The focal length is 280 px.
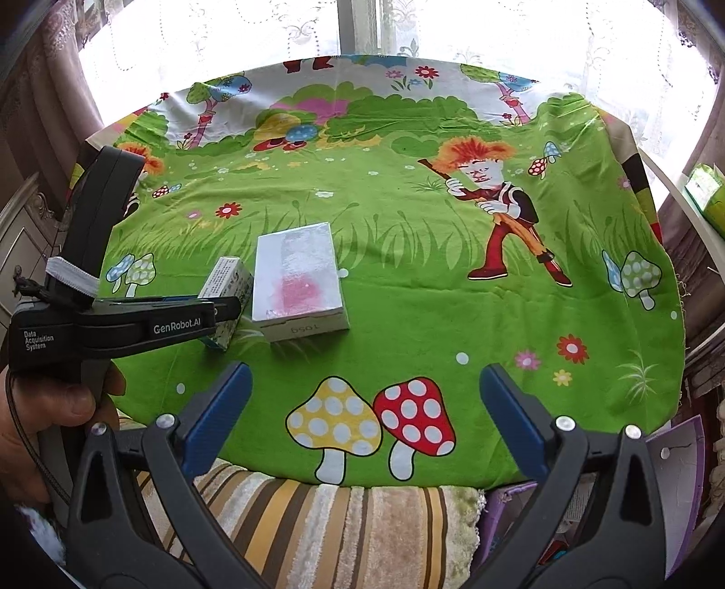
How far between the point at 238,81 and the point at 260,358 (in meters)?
0.567

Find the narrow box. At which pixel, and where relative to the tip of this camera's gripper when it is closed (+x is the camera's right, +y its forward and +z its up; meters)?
[229,279], offset (-0.112, 0.077, 0.038)

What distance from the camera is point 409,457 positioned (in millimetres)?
155

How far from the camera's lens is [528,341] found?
0.197 metres

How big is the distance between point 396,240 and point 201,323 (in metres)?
0.193

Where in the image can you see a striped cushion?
(340, 521)

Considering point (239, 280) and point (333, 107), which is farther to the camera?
point (333, 107)

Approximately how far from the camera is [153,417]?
0.537ft

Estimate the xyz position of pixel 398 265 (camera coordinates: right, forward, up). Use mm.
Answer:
(28, 250, 14)

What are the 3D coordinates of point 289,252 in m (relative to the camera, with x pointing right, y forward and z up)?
(-0.062, 0.218, 0.023)

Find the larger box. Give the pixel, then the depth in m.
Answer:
(297, 277), 0.202 m

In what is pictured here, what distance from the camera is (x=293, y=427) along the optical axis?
0.169 meters

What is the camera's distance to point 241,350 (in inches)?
8.04

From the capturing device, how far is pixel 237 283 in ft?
0.705

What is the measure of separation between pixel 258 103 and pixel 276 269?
419 millimetres

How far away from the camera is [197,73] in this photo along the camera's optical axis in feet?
1.424

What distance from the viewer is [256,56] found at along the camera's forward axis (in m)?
0.426

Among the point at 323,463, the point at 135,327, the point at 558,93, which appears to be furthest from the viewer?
the point at 558,93

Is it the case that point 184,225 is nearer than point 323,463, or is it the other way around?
point 323,463

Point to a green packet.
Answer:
(712,195)

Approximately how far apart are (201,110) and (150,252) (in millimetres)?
361
